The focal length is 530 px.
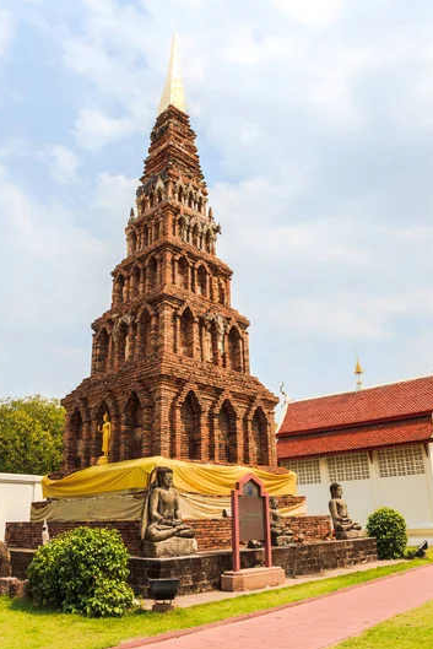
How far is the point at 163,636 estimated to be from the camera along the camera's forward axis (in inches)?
324

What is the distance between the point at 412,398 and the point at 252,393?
44.1 ft

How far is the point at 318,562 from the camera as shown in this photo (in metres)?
15.6

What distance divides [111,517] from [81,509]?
151cm

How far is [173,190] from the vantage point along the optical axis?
79.9 feet

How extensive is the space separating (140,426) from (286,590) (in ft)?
26.6

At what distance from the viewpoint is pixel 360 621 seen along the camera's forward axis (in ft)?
30.0

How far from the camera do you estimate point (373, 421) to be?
98.0 ft

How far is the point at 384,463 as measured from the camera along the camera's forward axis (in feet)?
94.1

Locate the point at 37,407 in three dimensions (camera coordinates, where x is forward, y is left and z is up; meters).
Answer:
(41.29, 13.93, -6.48)

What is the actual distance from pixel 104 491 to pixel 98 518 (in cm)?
78

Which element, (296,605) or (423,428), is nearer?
(296,605)

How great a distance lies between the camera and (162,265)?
70.1ft

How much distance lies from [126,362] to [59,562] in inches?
384

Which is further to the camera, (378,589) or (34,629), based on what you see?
(378,589)

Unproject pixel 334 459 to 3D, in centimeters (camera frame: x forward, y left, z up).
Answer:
(3066, -682, -780)

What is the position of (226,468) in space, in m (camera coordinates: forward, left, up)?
(17.55, -0.32, -4.74)

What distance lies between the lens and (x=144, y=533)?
12.4 m

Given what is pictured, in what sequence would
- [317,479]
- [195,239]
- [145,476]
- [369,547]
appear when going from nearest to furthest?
1. [145,476]
2. [369,547]
3. [195,239]
4. [317,479]

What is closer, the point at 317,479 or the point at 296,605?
the point at 296,605

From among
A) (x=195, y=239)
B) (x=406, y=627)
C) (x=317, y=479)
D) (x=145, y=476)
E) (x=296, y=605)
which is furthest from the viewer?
(x=317, y=479)

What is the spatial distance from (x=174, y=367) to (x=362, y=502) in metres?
16.4

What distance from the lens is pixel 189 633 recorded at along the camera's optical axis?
27.7 feet
